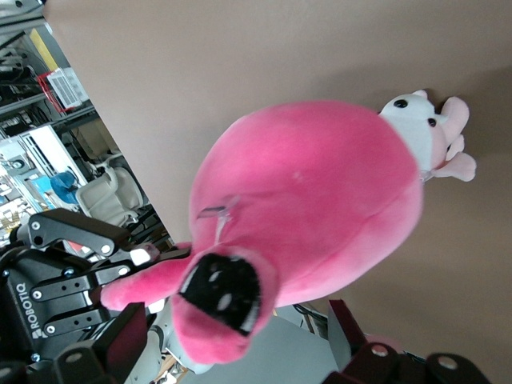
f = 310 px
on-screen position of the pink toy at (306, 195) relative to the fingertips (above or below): above
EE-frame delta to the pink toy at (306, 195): 38 mm to the right, 57 mm up, 15 mm forward
